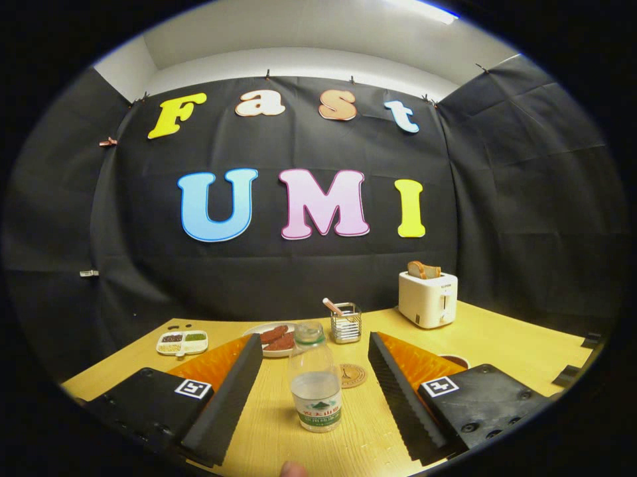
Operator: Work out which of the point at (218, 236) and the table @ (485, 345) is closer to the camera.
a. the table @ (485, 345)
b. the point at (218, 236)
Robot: a. the table @ (485, 345)
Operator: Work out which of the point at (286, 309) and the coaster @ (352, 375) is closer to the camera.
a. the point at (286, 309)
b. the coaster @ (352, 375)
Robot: b. the coaster @ (352, 375)
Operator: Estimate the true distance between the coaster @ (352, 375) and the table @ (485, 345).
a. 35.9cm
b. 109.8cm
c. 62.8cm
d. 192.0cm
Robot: a. 35.9cm
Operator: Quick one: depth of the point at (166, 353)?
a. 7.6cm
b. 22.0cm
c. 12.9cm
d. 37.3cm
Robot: d. 37.3cm
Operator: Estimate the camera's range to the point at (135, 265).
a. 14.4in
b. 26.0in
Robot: b. 26.0in
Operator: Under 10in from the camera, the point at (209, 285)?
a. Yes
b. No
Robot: b. No
